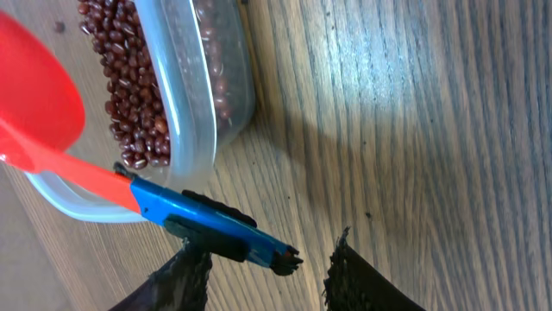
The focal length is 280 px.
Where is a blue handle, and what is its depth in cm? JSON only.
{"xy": [161, 202], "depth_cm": 8.3}
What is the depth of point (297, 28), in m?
0.132
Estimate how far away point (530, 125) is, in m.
0.105
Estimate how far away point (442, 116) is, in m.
0.116
